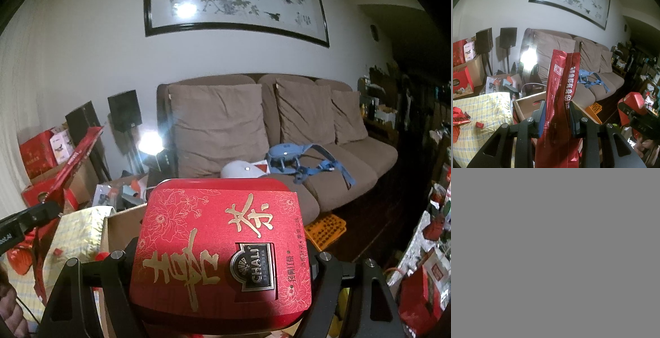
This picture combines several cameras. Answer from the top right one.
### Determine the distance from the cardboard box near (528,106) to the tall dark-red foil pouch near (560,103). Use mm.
312

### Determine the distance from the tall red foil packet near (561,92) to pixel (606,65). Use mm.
1652

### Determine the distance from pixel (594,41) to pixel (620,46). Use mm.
1475

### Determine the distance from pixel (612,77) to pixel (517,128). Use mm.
1661

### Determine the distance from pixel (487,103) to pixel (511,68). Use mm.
842

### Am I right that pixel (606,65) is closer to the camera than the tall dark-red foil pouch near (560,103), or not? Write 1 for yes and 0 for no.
0

